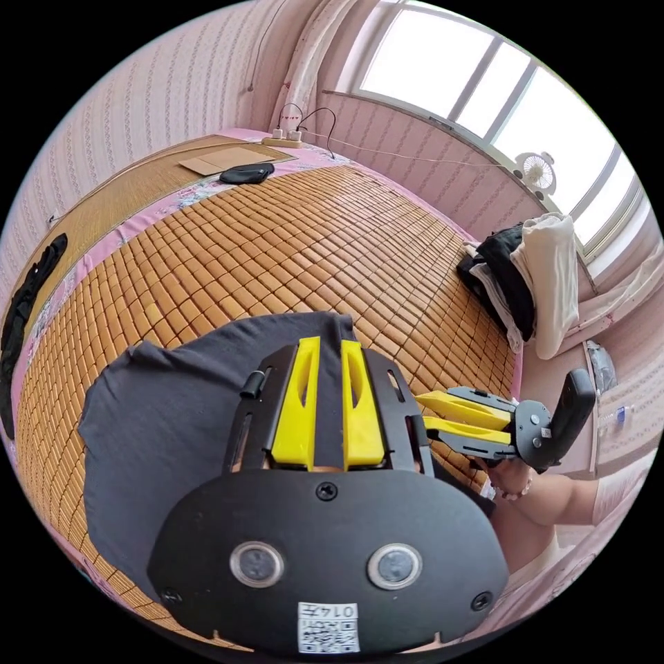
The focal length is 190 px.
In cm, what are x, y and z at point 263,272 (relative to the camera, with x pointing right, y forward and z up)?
(-10.7, 26.5, 9.8)

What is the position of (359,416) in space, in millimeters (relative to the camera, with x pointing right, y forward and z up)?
(9, 74, -31)

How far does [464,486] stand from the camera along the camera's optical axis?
19.3 centimetres

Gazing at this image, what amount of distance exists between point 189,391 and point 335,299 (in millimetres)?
220

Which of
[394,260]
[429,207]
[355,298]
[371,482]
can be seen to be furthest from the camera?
[429,207]

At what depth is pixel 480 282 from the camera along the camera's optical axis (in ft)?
1.178

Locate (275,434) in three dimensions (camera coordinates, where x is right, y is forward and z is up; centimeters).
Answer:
(-2.3, 6.6, -3.6)

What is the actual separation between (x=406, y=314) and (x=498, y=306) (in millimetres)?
258

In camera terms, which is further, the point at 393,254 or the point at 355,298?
the point at 393,254

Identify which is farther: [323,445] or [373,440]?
[323,445]

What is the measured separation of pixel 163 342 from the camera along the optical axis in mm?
185

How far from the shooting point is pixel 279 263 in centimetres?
27.9

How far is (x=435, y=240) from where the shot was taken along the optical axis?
454mm

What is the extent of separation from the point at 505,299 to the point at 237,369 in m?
0.511

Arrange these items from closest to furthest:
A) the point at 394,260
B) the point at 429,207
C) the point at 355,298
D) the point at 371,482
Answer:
the point at 371,482
the point at 355,298
the point at 394,260
the point at 429,207

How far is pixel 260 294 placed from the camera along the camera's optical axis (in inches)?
9.72

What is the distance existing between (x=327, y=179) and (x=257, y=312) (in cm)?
51.6

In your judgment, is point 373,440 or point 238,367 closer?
point 373,440

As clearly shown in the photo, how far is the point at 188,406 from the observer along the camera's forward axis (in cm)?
16.4

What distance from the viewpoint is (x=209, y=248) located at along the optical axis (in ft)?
0.857

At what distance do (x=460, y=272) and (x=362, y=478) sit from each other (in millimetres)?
502

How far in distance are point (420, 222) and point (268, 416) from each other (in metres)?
0.622

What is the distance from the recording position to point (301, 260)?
29.2 centimetres
